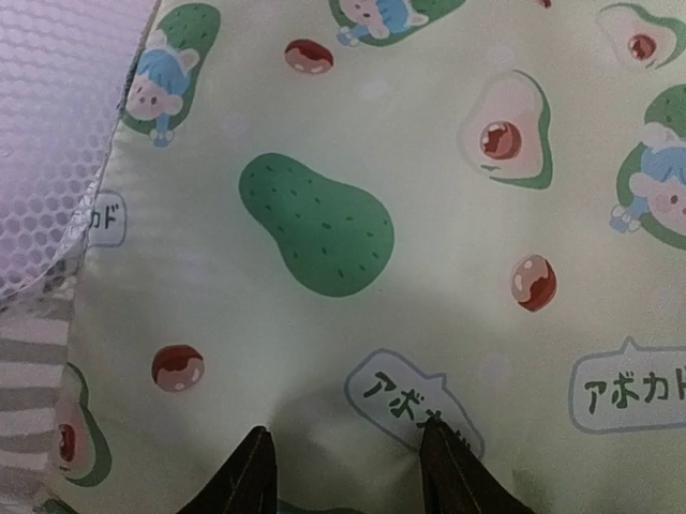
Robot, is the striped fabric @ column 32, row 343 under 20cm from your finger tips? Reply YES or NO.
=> YES
